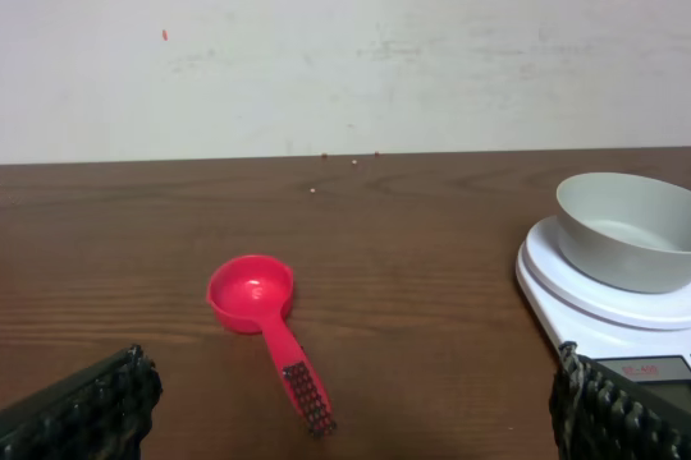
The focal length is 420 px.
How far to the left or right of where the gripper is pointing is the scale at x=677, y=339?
21.9 cm to the right.

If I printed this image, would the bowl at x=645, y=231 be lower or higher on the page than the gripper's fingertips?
Higher.

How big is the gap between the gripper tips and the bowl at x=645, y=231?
36.0 cm.

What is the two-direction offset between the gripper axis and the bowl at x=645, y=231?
24.7 cm to the right / 8.5 cm down.

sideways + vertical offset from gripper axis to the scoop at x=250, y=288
8.9 cm to the left / 12.3 cm down.

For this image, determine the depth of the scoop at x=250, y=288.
34.5 cm.

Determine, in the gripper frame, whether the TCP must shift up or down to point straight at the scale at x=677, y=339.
Down.

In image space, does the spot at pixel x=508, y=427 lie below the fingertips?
Yes.

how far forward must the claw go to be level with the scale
15.0 cm.

